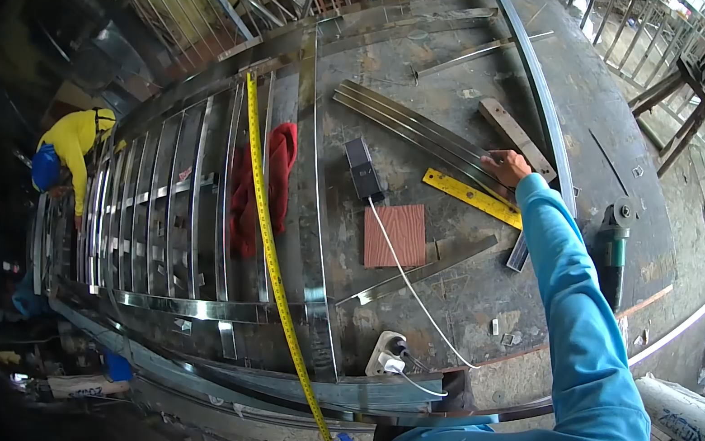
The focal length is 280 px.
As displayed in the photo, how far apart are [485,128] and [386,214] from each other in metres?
0.347

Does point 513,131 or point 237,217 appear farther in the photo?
point 237,217

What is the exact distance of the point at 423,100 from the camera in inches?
27.19

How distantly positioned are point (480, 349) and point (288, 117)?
0.833m

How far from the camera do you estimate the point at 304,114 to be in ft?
2.119

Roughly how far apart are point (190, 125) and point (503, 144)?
1159 mm

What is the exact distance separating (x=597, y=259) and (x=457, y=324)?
39.2 centimetres

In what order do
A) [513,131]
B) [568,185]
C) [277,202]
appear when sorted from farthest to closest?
[277,202] > [513,131] > [568,185]

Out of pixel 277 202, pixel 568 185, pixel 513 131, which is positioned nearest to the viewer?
pixel 568 185

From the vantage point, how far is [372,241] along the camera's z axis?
64.8cm

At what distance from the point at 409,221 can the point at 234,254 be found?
0.495 metres

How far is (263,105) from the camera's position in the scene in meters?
0.707

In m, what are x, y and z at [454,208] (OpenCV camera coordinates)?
(0.235, -0.027, 0.616)

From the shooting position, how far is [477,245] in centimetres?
57.9

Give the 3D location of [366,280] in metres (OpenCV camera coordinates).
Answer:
(0.031, 0.141, 0.646)

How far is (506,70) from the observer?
64.1 cm

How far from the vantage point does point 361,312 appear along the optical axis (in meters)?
0.627

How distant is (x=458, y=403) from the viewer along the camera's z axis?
54.1 centimetres

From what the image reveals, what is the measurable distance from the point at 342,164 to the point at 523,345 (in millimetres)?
646

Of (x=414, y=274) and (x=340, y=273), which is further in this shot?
(x=340, y=273)

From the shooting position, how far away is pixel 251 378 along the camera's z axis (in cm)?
57.7

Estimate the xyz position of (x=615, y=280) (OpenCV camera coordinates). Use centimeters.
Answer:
(58.6, 15.3, 40.6)
